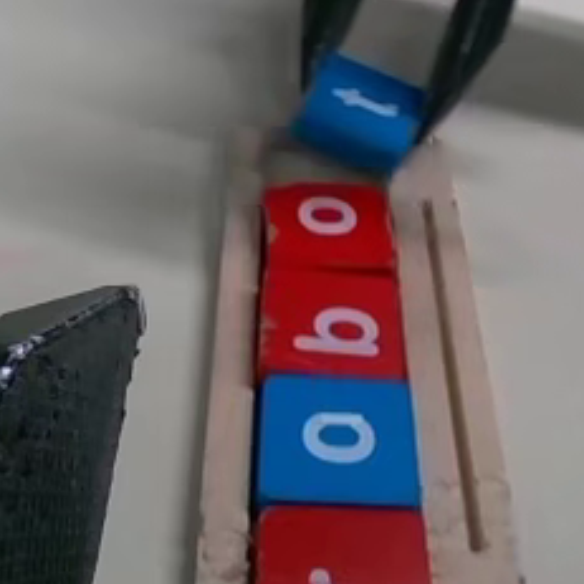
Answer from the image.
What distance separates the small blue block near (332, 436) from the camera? Roughly 20.5 centimetres.
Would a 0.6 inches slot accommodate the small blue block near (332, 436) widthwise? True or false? False
